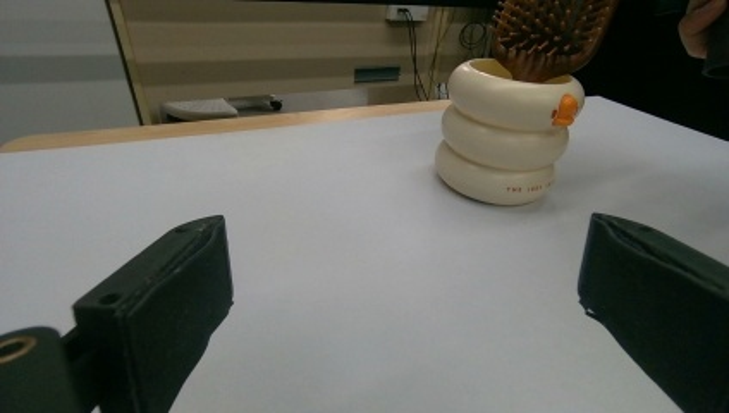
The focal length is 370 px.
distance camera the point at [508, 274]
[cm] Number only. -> 24.2
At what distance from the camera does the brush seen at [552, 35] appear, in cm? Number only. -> 28.1
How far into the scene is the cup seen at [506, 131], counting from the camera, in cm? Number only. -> 27.7
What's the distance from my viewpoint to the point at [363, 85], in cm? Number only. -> 158.5
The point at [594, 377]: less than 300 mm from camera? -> yes
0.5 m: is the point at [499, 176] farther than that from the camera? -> no
